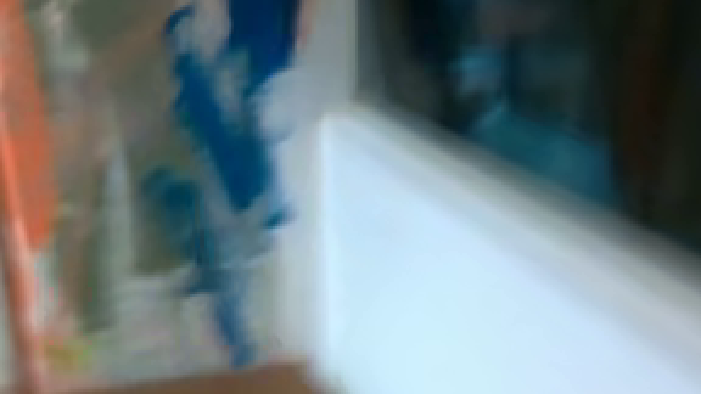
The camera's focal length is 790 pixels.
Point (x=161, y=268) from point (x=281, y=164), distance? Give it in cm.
About 22.2 cm apart.
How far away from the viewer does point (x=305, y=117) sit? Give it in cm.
Approximately 109.4 cm.
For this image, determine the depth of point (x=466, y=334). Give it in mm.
I'd say 775 mm.
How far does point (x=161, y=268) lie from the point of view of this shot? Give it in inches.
It's roughly 42.8 in from the lens.
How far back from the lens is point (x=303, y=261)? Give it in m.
Looks like 1.157 m.
